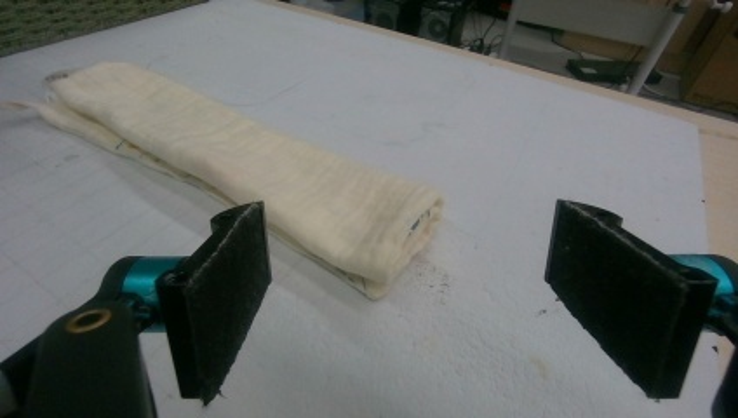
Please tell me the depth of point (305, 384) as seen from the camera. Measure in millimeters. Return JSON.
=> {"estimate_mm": 156}
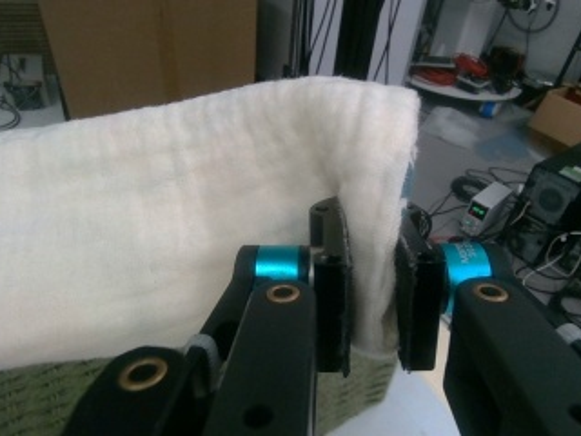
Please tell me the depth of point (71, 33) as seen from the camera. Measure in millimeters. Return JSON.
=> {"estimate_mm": 1412}
